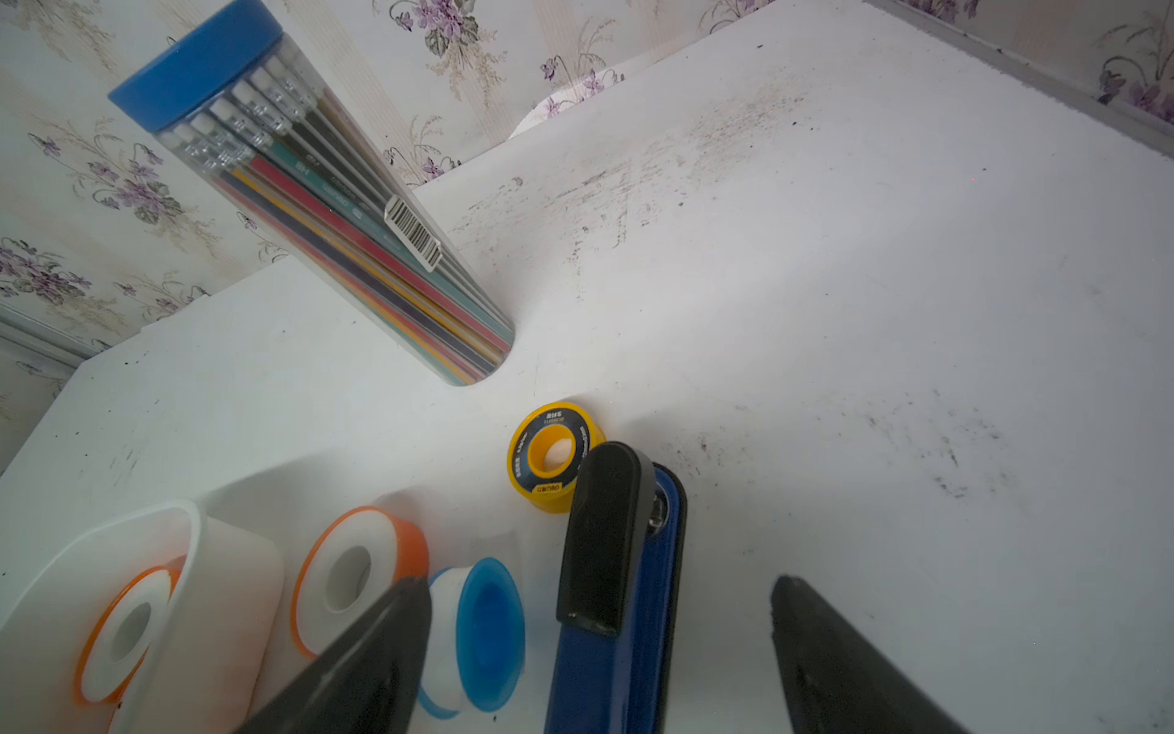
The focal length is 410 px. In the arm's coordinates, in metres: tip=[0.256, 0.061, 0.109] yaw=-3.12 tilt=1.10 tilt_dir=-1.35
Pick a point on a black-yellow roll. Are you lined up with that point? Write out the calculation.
Black-yellow roll: pixel (549, 454)
Spot straight below the gripper: (680, 633)
Error right in the image ~ -0.063 m
Error up in the image ~ 0.080 m
Image right, in the arm's axes = (cos(yaw), sin(yaw)) = (cos(-3.12), sin(-3.12)) = (-1.000, -0.022)
Image up, in the arm's axes = (-sin(yaw), cos(yaw)) = (0.022, -1.000)
Move = error right * image right + error up * image up = -0.063 * (-1.000, -0.022) + 0.080 * (0.022, -1.000) = (0.065, -0.079) m
Target = tip + move = (0.256, 0.061) + (0.065, -0.079) = (0.321, -0.018) m
Distance to move = sqrt(0.065**2 + (-0.079)**2) = 0.102 m
Lined up (within 0.02 m)? 0.102 >= 0.02, so no
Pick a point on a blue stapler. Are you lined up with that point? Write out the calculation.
Blue stapler: pixel (611, 637)
Spot straight below the gripper: (680, 633)
Error right in the image ~ -0.014 m
Error up in the image ~ -0.005 m
Image right, in the arm's axes = (cos(yaw), sin(yaw)) = (cos(-3.12), sin(-3.12)) = (-1.000, -0.022)
Image up, in the arm's axes = (-sin(yaw), cos(yaw)) = (0.022, -1.000)
Move = error right * image right + error up * image up = -0.014 * (-1.000, -0.022) + (-0.005) * (0.022, -1.000) = (0.014, 0.005) m
Target = tip + move = (0.256, 0.061) + (0.014, 0.005) = (0.270, 0.066) m
Distance to move = sqrt(0.014**2 + 0.005**2) = 0.015 m
Lined up (within 0.02 m)? 0.015 < 0.02, so yes
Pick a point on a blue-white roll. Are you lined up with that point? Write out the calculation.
Blue-white roll: pixel (483, 629)
Spot straight below the gripper: (680, 633)
Error right in the image ~ -0.076 m
Error up in the image ~ 0.000 m
Image right, in the arm's axes = (cos(yaw), sin(yaw)) = (cos(-3.12), sin(-3.12)) = (-1.000, -0.022)
Image up, in the arm's axes = (-sin(yaw), cos(yaw)) = (0.022, -1.000)
Move = error right * image right + error up * image up = -0.076 * (-1.000, -0.022) + 0.000 * (0.022, -1.000) = (0.076, 0.002) m
Target = tip + move = (0.256, 0.061) + (0.076, 0.002) = (0.332, 0.063) m
Distance to move = sqrt(0.076**2 + 0.002**2) = 0.076 m
Lined up (within 0.02 m)? 0.076 >= 0.02, so no
